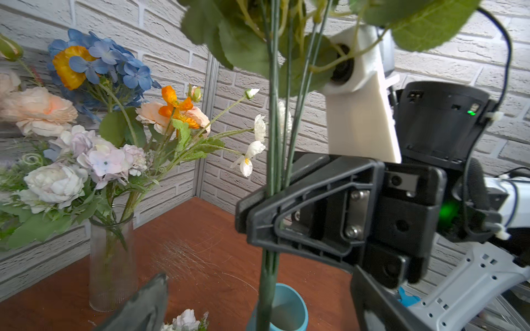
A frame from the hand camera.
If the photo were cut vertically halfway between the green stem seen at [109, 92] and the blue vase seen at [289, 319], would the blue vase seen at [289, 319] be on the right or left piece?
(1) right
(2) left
(1)
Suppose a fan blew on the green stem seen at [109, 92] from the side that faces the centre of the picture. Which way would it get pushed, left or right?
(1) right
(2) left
(2)
